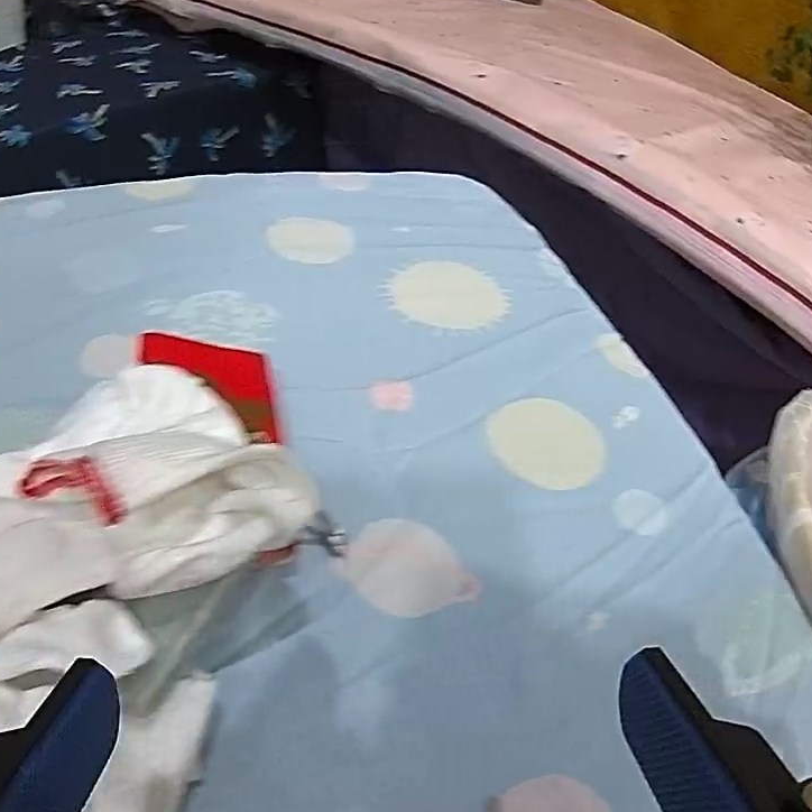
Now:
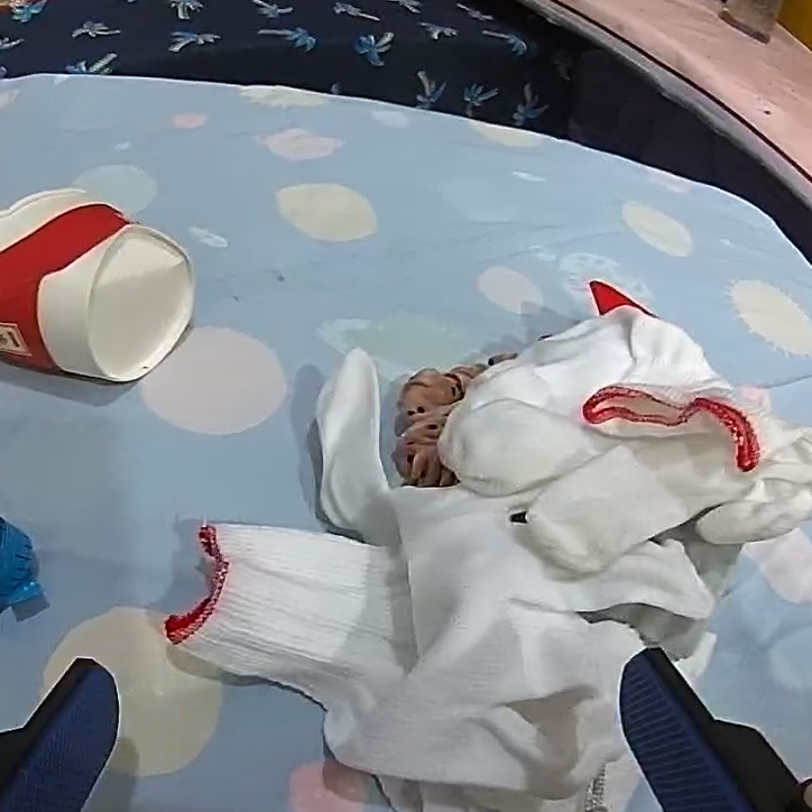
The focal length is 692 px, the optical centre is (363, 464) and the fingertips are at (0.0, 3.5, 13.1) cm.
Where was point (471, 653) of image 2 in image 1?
out of view
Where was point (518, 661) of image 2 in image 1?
out of view
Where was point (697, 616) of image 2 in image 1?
[112, 672]
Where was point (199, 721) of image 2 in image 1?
out of view
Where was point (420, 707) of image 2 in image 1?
out of view
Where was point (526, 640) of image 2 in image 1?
out of view
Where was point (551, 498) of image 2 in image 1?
out of view
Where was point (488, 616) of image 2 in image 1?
out of view
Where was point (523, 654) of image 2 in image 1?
out of view
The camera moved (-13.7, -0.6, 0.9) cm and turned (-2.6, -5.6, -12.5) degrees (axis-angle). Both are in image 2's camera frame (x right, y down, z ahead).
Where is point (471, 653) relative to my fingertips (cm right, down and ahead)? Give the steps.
Match in image 1: out of view, so can't triangulate
Estimated depth ≈ 13.9 cm
Right of the camera ≈ 2.2 cm
Down from the camera ≈ 4.0 cm
From the fingertips = (right, down, depth) - fingertips = (2.2, 4.0, 13.9) - (0.0, 3.5, 13.1) = (2.2, 0.5, 0.8) cm
Is that point where the fingertips would close? maybe
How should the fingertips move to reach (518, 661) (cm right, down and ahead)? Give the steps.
Match in image 1: out of view, so can't triangulate
Estimated depth ≈ 14.0 cm
Right of the camera ≈ 3.3 cm
Down from the camera ≈ 4.2 cm
From the fingertips = (right, down, depth) - fingertips = (3.3, 4.2, 14.0) - (0.0, 3.5, 13.1) = (3.3, 0.7, 0.9) cm
Is that point where the fingertips would close? maybe
